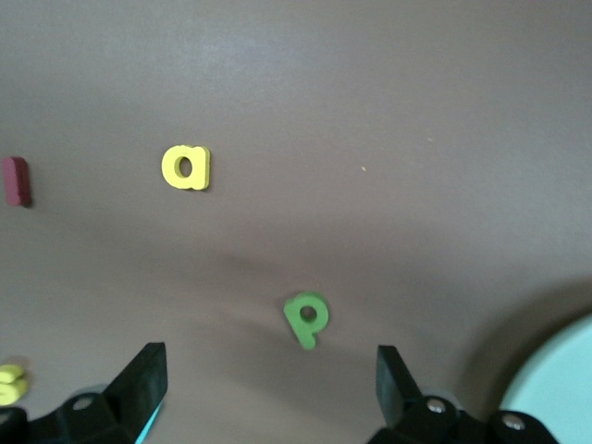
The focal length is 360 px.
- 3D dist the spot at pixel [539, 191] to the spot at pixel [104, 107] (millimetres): 255
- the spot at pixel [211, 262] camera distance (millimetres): 220
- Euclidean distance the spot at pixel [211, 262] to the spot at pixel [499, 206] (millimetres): 175
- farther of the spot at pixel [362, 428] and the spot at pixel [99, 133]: spot at pixel [362, 428]
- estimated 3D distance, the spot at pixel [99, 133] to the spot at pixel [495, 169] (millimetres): 230
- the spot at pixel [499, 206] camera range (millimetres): 208
